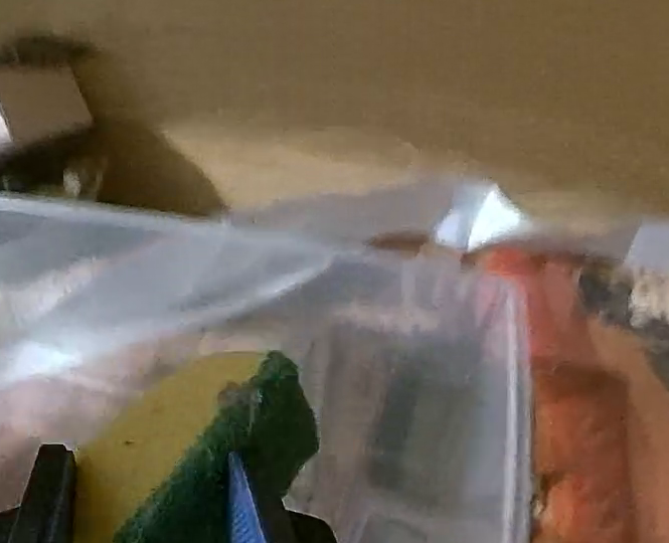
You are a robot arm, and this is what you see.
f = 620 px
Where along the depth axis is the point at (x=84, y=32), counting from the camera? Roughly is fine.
11in
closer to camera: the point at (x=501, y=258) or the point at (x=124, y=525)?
the point at (x=124, y=525)
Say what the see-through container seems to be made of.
It seems to be made of clear plastic.
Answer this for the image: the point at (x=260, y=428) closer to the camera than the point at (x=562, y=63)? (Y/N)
Y
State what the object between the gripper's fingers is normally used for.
Scrubbing and washing dishes
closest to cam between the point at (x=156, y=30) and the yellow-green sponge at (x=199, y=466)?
the yellow-green sponge at (x=199, y=466)
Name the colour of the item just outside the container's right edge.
It is orange-red.
